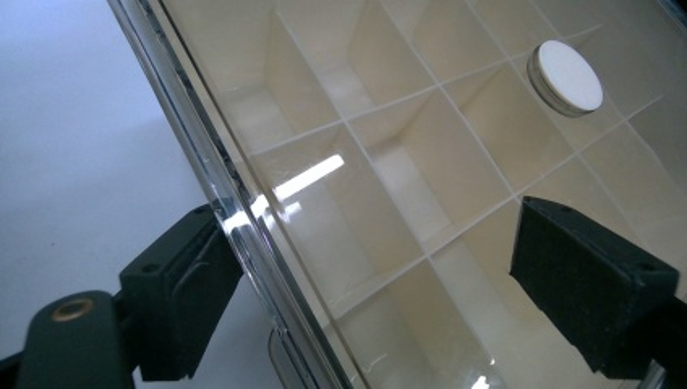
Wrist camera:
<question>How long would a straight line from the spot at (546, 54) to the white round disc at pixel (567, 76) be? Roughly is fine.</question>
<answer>13 millimeters</answer>
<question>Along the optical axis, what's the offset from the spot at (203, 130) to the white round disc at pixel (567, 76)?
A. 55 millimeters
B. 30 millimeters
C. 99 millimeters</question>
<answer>A</answer>
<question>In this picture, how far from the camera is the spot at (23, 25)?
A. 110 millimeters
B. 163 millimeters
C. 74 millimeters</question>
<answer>B</answer>
